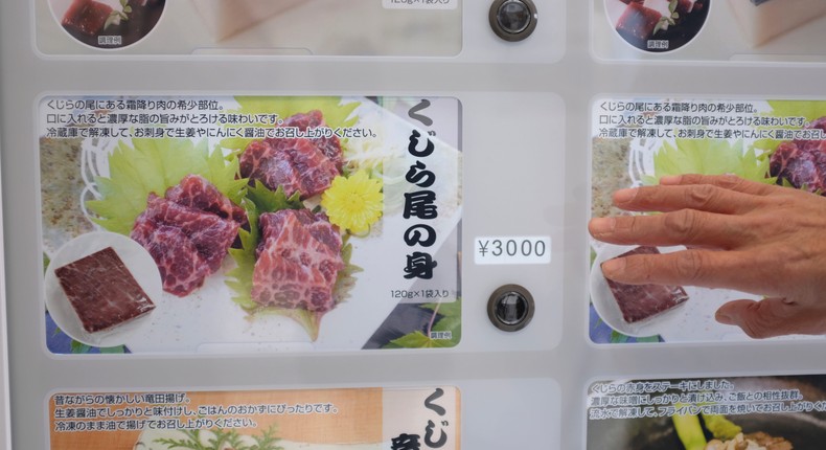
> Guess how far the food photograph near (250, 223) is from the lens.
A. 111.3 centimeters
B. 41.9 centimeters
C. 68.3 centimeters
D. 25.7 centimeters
B
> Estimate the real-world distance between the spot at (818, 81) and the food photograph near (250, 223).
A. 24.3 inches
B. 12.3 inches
B
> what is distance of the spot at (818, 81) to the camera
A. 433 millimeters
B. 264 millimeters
A
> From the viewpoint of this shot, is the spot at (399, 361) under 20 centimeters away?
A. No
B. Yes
A
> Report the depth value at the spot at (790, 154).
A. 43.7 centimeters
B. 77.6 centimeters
A
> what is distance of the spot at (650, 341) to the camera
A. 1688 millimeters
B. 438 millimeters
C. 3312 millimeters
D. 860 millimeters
B
